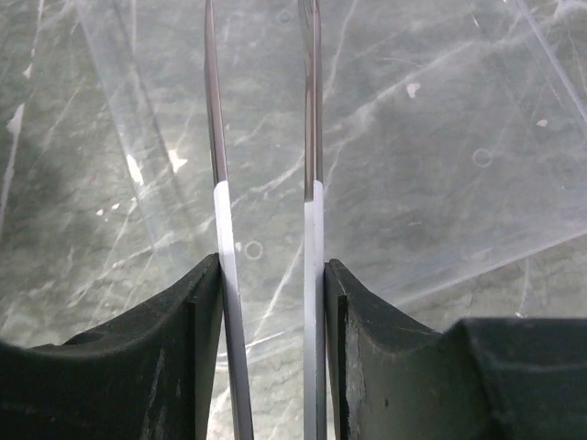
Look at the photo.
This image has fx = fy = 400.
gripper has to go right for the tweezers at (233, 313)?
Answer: no
